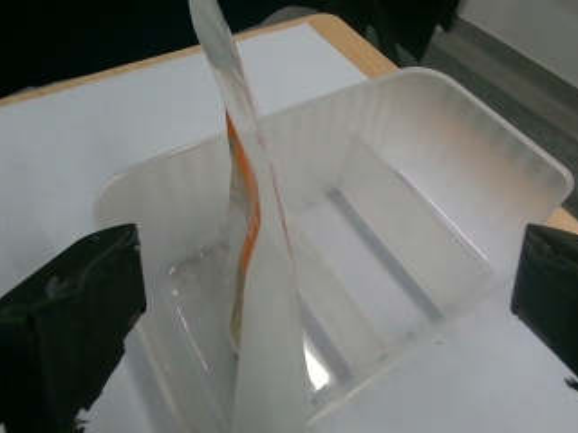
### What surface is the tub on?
A white-topped table with a wooden edge

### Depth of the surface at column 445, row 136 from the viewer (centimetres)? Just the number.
27.4

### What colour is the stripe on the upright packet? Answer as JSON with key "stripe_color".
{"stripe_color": "orange"}

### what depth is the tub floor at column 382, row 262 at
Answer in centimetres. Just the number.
28.2

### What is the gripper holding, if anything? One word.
Nothing

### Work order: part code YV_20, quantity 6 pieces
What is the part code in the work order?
YV_20

